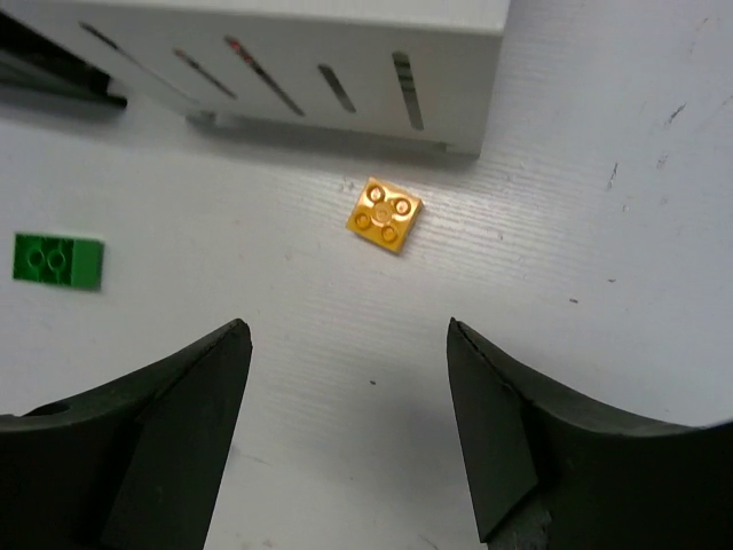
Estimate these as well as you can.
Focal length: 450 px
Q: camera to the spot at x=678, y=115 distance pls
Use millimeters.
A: 231mm
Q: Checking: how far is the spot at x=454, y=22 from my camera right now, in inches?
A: 5.0in
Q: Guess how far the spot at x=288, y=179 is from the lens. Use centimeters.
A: 27.4cm
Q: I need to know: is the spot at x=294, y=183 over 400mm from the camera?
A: no
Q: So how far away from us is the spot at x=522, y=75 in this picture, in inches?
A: 9.7in
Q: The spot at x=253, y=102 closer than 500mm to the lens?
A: yes
